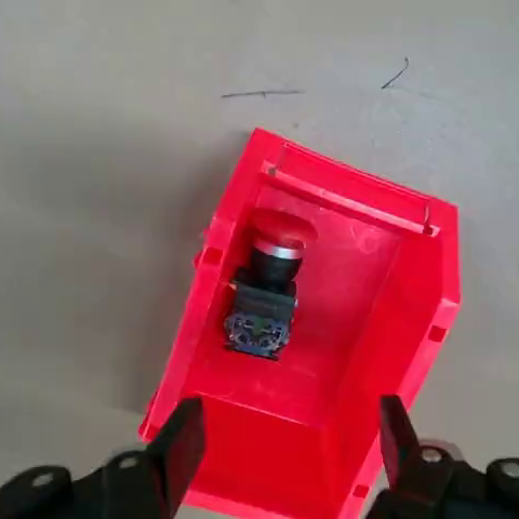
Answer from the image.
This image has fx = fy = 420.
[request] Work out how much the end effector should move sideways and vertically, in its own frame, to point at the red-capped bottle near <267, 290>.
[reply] It's 1.7 centimetres to the left and 3.2 centimetres up in the gripper's frame.
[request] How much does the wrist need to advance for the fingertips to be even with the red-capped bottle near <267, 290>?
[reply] About 6.6 centimetres along the axis.
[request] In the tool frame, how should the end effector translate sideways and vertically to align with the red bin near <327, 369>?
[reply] Aligning the claw with the red bin near <327, 369> in the gripper's own frame takes 1.4 centimetres to the right and 2.4 centimetres down.
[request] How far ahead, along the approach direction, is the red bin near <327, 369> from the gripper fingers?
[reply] Close to 10.0 centimetres.
